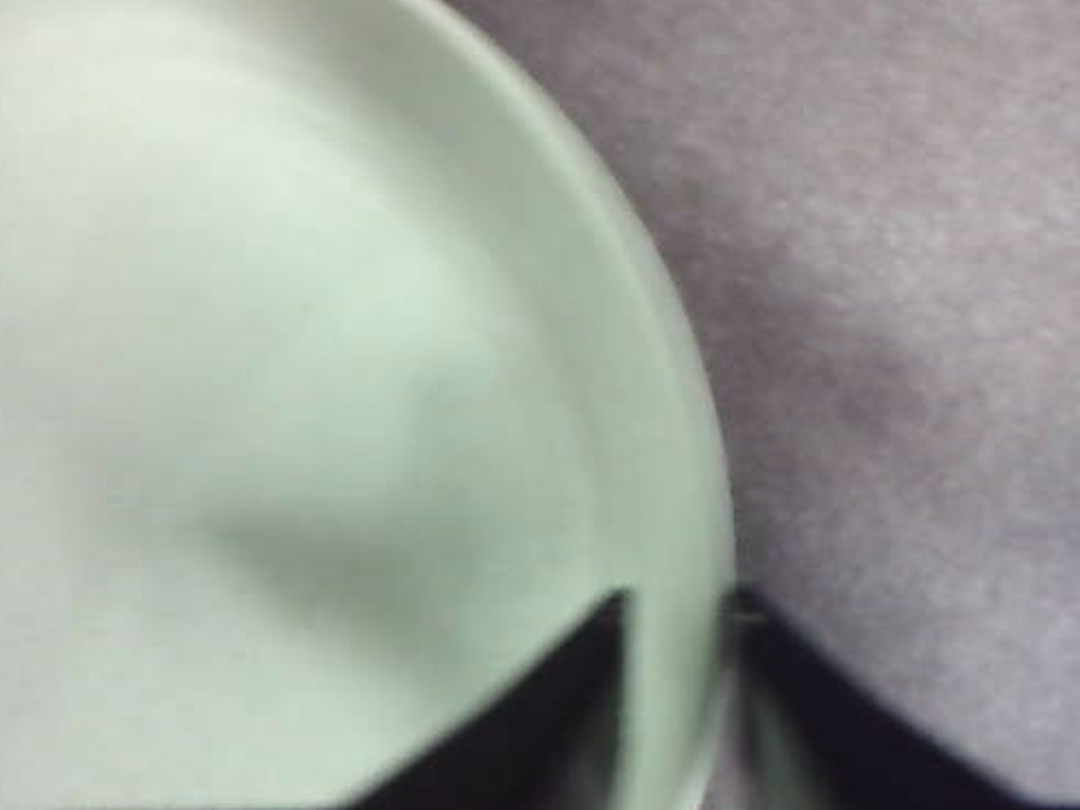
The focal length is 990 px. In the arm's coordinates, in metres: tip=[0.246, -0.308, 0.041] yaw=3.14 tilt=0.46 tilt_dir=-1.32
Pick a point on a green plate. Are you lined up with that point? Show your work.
Green plate: at (342, 393)
Going straight down, the gripper lands at: (688, 613)
Gap right in the image ≈ -0.061 m
Gap up in the image ≈ 0.036 m
Image right, in the arm's axes = (cos(yaw), sin(yaw)) = (cos(3.14), sin(3.14)) = (-1.000, 0.002)
Image up, in the arm's axes = (-sin(yaw), cos(yaw)) = (-0.002, -1.000)
Move = gap right × image right + gap up × image up = -0.061 × (-1.000, 0.002) + 0.036 × (-0.002, -1.000) = (0.061, -0.036) m
New position = tip + move = (0.246, -0.308) + (0.061, -0.036) = (0.307, -0.344) m
Distance to move = √(0.061² + (-0.036)²) = 0.071 m
Lined up (within 0.02 m)? 0.071 ≥ 0.02, so no
